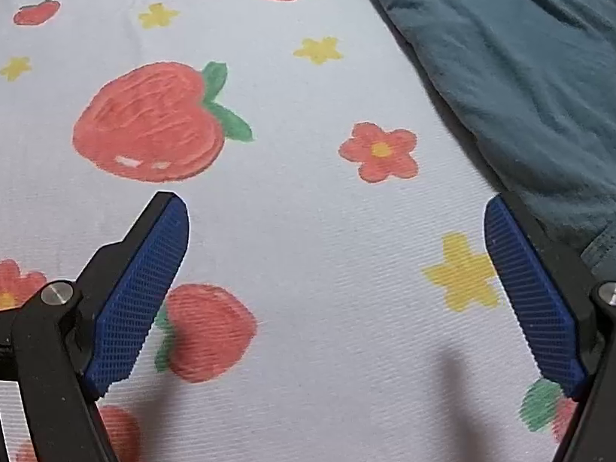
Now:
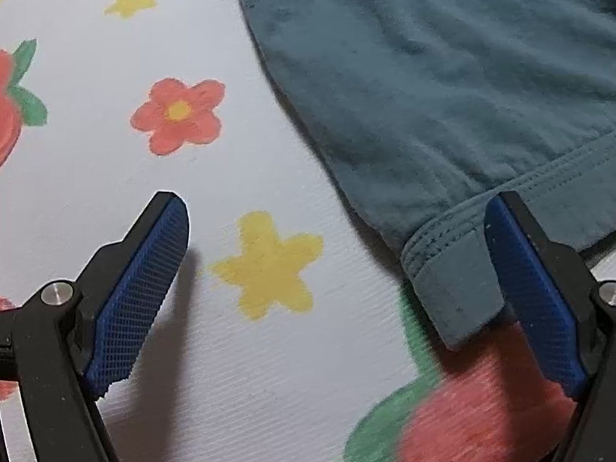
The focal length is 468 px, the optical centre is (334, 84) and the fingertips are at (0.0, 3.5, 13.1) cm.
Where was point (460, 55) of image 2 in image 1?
[590, 136]
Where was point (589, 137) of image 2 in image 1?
out of view
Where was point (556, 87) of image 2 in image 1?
out of view
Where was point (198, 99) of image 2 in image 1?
[396, 143]
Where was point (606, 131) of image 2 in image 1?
out of view
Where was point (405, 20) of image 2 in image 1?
[552, 105]
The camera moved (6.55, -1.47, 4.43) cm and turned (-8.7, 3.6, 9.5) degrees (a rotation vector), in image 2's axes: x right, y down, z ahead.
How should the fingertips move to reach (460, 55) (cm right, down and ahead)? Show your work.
In image 1: (590, 136)
Lens distortion: too large to triangulate
Estimated depth ≈ 17.0 cm
Right of the camera = (x − centre x) × depth ÷ focal length = (460 − 334) × 17.0 ÷ 468 = 4.6 cm
Down from the camera = (y − centre y) × depth ÷ focal length = (55 − 84) × 17.0 ÷ 468 = -1.1 cm
From the fingertips = (right, down, depth) − fingertips = (4.6, -1.1, 17.0) − (0.0, 3.5, 13.1) = (4.6, -4.6, 3.9) cm
Is that point where the fingertips would close? no
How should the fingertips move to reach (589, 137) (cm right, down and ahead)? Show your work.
In image 1: out of view, so can't triangulate
Estimated depth ≈ 14.3 cm
Right of the camera ≈ 8.8 cm
Down from the camera ≈ 1.8 cm
From the fingertips = (right, down, depth) − fingertips = (8.8, 1.8, 14.3) − (0.0, 3.5, 13.1) = (8.8, -1.7, 1.2) cm
Is that point where the fingertips would close? no
